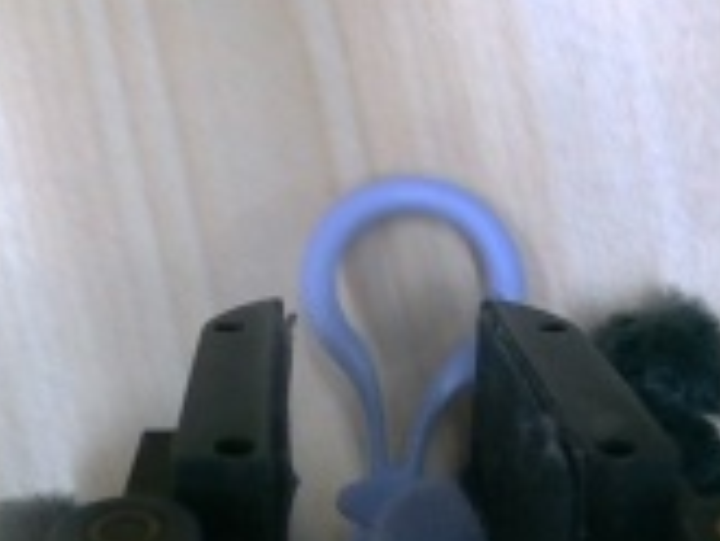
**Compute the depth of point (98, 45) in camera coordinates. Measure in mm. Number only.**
126

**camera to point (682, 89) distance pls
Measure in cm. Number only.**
12.0

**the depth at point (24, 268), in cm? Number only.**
12.9

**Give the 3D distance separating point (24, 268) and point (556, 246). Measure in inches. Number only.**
2.8

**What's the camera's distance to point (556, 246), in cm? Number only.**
12.2

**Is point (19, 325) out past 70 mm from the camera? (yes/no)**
yes

